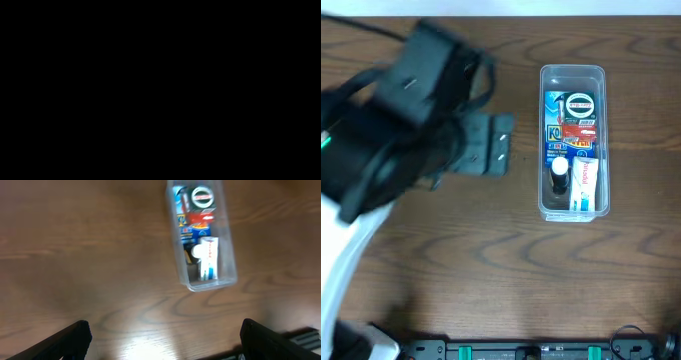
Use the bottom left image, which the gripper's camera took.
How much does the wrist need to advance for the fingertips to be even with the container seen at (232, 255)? 31.9 centimeters
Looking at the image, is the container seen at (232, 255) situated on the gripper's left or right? right
